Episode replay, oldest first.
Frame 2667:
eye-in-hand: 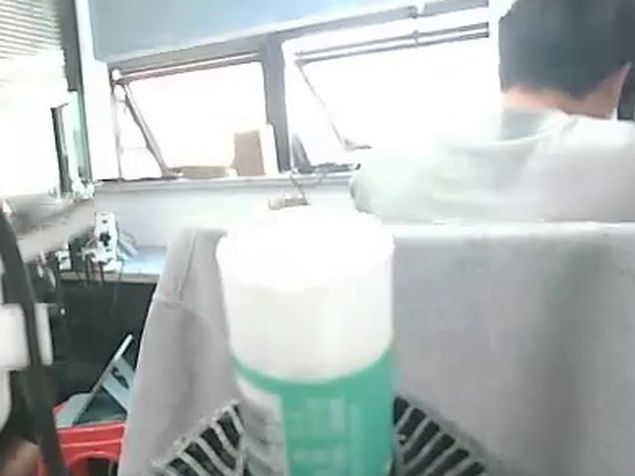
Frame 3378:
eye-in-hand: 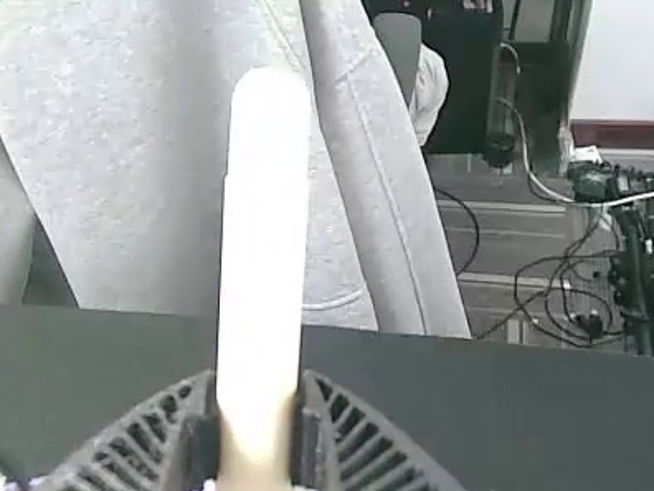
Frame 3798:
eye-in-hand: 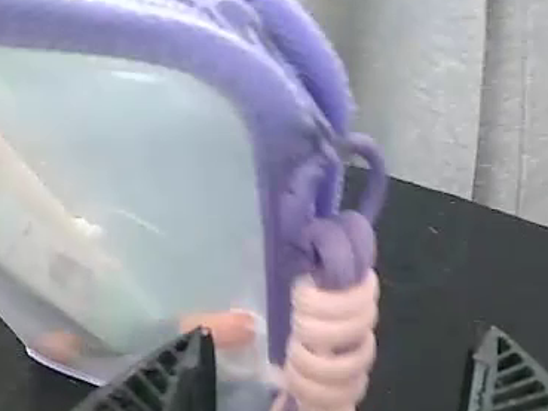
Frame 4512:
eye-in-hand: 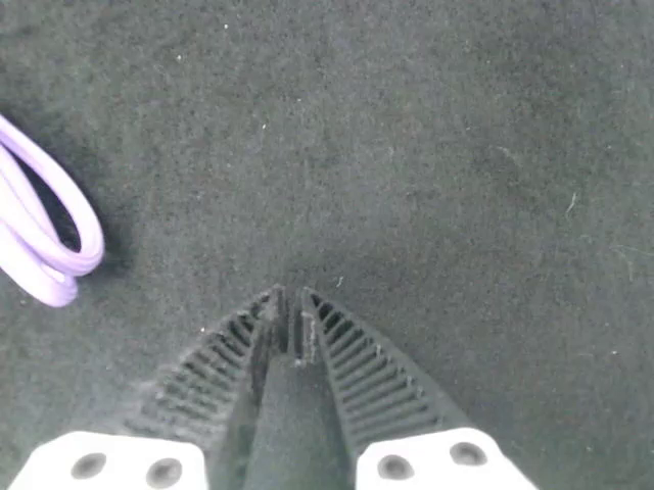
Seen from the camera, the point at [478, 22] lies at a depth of 0.15 m.
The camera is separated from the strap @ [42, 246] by 0.13 m.
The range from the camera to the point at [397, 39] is 0.15 m.
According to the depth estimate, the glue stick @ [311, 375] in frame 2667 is 0.09 m from the camera.
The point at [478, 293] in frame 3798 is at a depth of 0.32 m.
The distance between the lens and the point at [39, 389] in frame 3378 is 0.49 m.
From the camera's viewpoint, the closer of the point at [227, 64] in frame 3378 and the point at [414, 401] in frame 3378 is the point at [414, 401] in frame 3378.
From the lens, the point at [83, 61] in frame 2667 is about 3.23 m away.
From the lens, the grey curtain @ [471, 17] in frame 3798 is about 0.49 m away.
